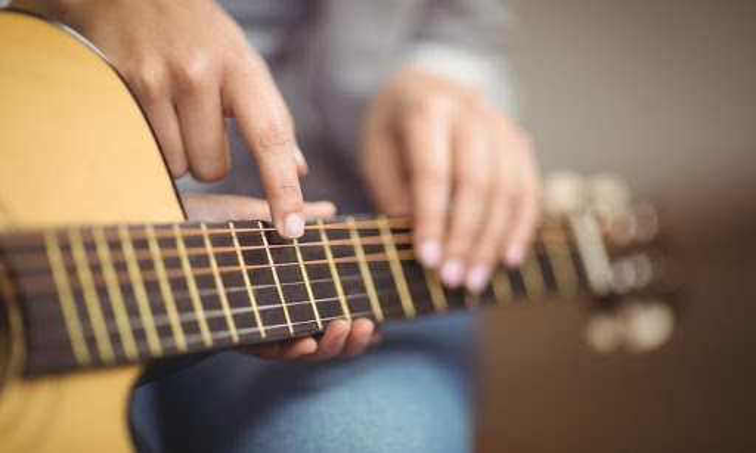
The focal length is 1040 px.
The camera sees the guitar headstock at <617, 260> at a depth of 72.5 centimeters.
